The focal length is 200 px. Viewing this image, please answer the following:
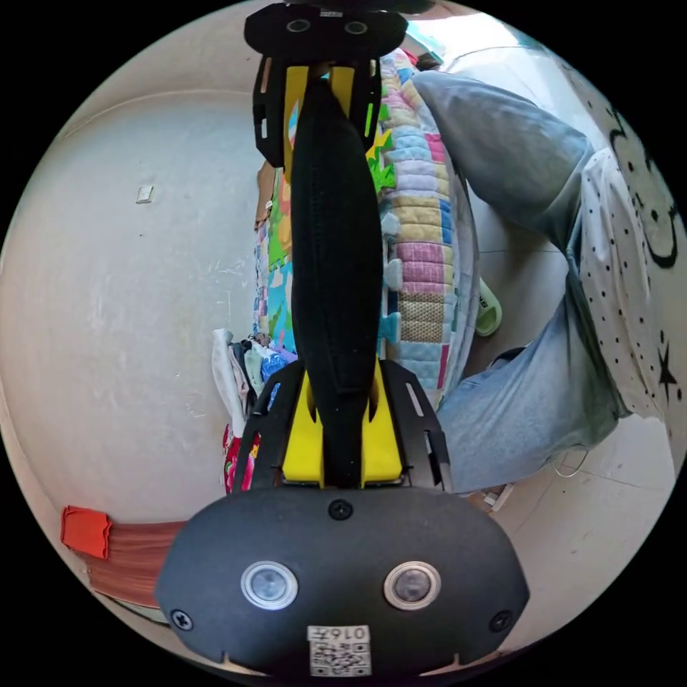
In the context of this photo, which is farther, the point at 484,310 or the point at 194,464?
the point at 194,464

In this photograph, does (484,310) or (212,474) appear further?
(212,474)

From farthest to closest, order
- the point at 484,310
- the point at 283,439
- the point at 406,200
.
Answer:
the point at 484,310 > the point at 406,200 > the point at 283,439

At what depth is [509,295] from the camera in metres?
0.70

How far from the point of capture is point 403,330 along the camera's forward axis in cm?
36.4

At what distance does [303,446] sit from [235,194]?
166.9 centimetres

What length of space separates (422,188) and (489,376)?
0.47 meters

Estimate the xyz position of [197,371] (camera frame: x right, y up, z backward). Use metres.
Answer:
(-0.987, -0.150, -1.137)

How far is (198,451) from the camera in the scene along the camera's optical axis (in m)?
1.17

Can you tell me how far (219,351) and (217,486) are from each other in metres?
1.34

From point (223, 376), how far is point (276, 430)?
3.249ft

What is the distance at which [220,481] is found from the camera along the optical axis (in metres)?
1.28

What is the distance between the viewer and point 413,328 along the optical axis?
0.35 m

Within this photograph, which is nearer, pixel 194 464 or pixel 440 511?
pixel 440 511

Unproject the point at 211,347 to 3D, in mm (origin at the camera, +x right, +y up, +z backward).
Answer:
(-885, 9, -1168)

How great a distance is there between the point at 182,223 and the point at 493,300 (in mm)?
1809

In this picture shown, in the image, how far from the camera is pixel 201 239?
1.00m

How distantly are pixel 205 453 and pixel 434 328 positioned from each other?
5.658ft

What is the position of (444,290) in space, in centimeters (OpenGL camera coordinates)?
(18.3, 10.6, -33.4)

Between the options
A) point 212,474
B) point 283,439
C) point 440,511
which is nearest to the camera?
point 440,511

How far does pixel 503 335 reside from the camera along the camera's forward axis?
74.1 centimetres

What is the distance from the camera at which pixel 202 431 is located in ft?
3.88

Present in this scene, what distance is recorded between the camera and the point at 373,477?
59 mm
